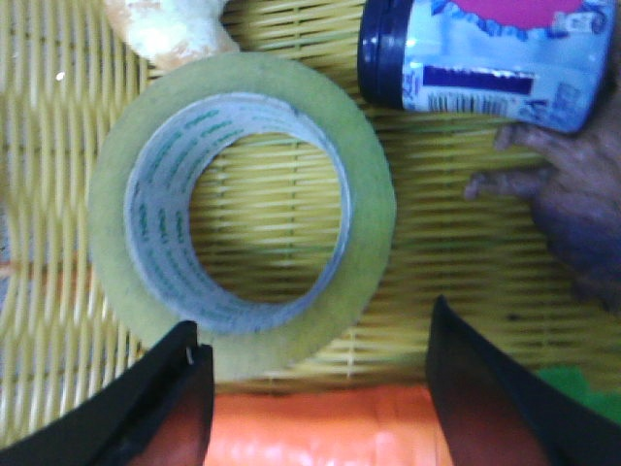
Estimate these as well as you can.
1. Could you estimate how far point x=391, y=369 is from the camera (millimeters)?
204 mm
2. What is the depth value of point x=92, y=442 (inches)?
2.7 in
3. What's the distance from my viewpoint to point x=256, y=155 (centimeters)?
22.0 cm
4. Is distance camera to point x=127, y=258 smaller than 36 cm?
yes
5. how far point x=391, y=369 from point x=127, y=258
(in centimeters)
11.6 cm
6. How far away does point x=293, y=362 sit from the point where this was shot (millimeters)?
162 mm
